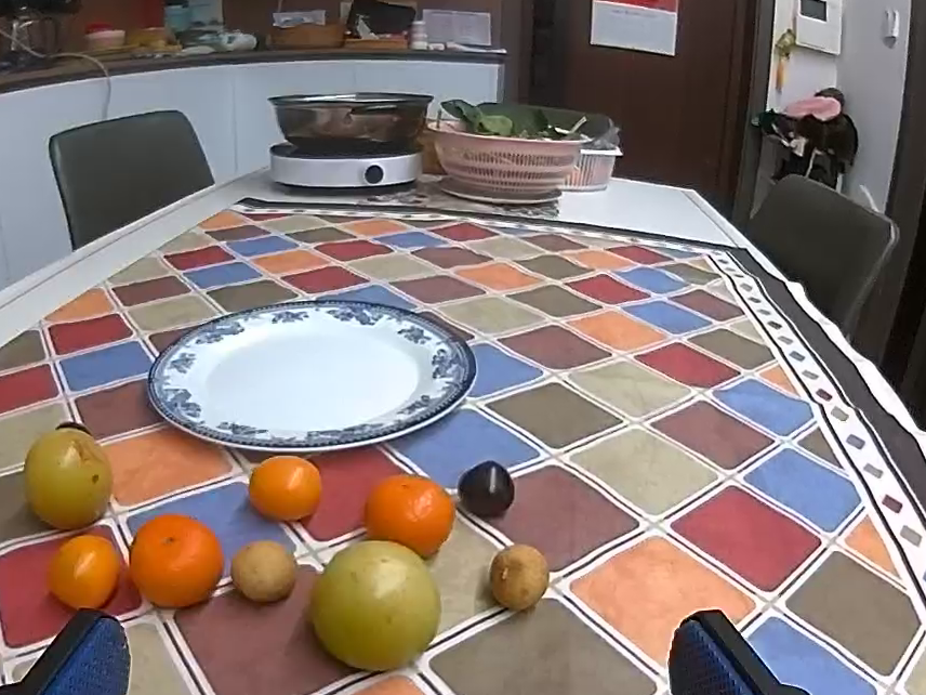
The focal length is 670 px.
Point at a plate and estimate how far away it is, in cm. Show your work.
Position in the image: (331, 371)
Edges: (148, 384), (475, 365)
Apparent size = sqrt((475 - 148)**2 + (384 - 365)**2) = 328 px
Physical size ~ 21.8 cm
Depth = focal length * physical size / apparent size = 670 * 21.8 / 328 = 44.5 cm
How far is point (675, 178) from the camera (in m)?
2.34
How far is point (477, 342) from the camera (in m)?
0.51
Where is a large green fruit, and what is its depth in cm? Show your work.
Position in the image: (373, 601)
Edges: (374, 541), (374, 670)
Apparent size = 670 - 541 = 129 px
Physical size ~ 4.8 cm
Depth = focal length * physical size / apparent size = 670 * 4.8 / 129 = 24.9 cm
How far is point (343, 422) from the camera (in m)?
0.40
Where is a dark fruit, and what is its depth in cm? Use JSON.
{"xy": [487, 489], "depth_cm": 31.9}
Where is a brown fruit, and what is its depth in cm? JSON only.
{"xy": [517, 572], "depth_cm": 26.5}
